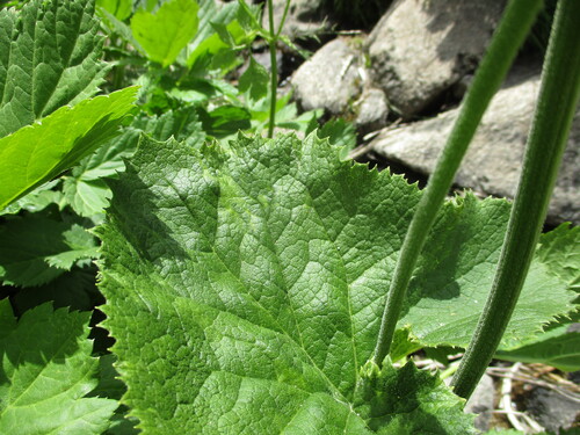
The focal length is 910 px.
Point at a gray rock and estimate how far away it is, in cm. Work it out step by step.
Pixel: (330, 77)
Edge pixels: (303, 108), (356, 46)
Size in pixels = sqrt((356 - 303)**2 + (108 - 46)**2) = 82 px
True size ~ 10.0 cm
Depth = focal length * true size / size in pixels = 910 * 10.0 / 82 = 111.0 cm
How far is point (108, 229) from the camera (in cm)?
46.1
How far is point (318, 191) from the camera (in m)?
0.506
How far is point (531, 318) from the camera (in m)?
0.493
